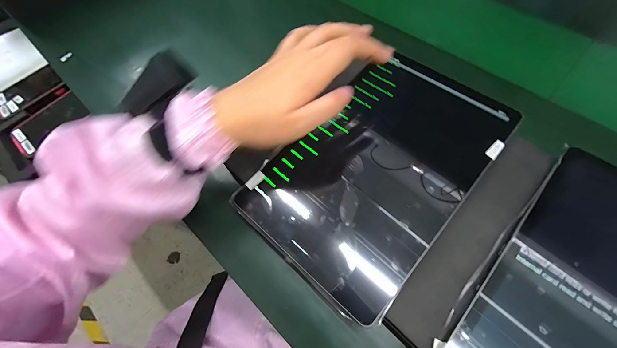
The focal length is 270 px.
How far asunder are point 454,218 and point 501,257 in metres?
0.045

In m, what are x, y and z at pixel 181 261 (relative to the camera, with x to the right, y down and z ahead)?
(-0.481, 0.333, 1.030)

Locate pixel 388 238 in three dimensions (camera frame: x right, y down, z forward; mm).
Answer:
(69, 55, 234)

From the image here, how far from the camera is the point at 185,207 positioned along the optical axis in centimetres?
25.1

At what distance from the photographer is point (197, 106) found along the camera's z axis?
211 mm

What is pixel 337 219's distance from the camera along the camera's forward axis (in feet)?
0.810

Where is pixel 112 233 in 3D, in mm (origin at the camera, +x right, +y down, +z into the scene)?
(-170, 51, 235)

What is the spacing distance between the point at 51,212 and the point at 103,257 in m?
0.057

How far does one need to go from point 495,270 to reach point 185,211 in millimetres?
271

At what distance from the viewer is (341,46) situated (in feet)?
0.690

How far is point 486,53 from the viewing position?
833mm

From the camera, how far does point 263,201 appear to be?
0.859 feet

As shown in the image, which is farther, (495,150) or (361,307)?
(495,150)

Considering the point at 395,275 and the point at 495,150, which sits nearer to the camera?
the point at 395,275

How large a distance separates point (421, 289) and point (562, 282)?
0.106 metres

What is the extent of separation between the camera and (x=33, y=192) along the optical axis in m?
0.224

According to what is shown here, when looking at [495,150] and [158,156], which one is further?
[495,150]

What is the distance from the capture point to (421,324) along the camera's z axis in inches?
8.28

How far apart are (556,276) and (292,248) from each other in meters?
0.210

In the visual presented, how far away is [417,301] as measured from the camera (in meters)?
0.217

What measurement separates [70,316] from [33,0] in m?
0.866
